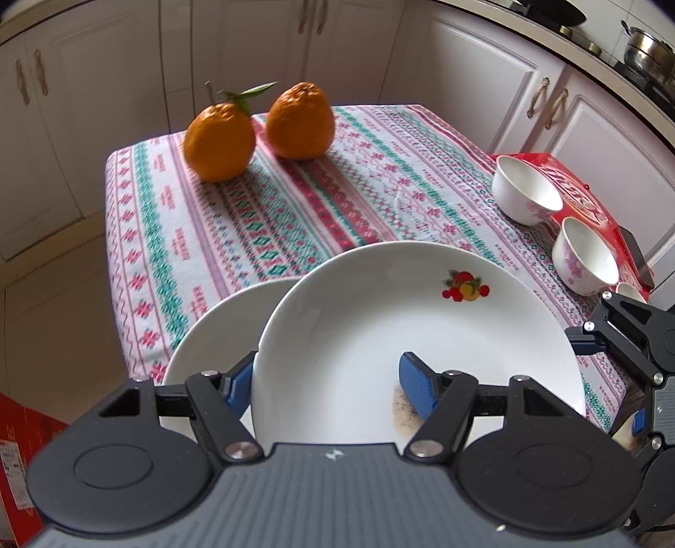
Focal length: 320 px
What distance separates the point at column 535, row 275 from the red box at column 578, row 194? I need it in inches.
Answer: 16.0 inches
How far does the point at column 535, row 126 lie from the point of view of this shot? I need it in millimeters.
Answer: 677 millimeters
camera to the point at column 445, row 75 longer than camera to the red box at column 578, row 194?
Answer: yep
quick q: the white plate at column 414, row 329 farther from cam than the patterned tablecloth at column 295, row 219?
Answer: nope
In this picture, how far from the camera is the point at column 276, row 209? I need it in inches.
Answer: 11.7 inches
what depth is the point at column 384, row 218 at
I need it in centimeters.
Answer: 31.8 centimeters
